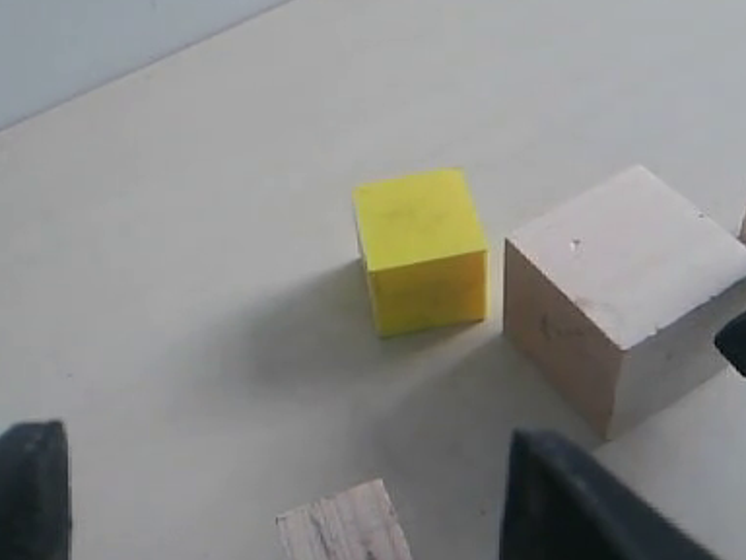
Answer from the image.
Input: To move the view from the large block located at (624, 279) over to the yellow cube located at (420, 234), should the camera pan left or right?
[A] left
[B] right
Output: A
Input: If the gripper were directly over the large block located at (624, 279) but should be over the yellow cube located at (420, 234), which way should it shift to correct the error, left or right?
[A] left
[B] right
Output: A
